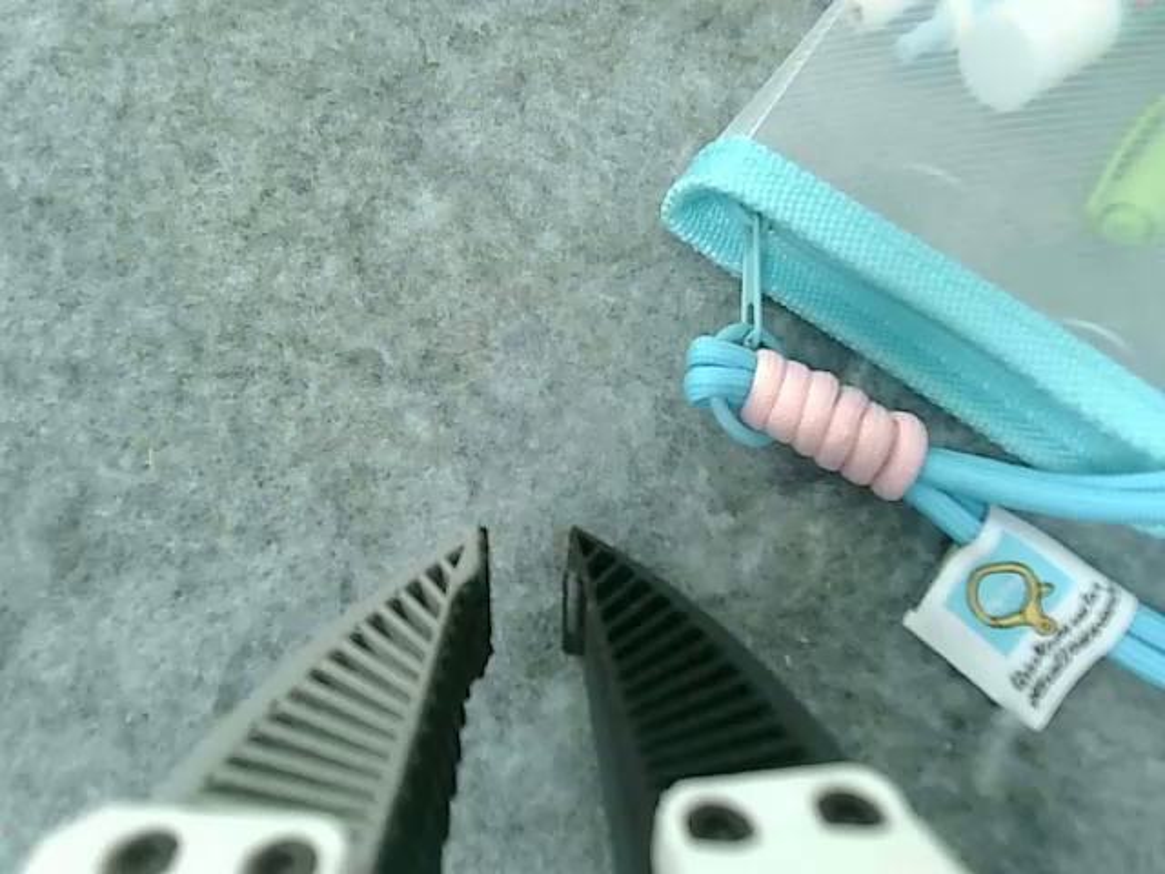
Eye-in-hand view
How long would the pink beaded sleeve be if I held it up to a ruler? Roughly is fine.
32 mm

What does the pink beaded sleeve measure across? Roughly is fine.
14 mm

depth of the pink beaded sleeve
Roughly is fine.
140 mm

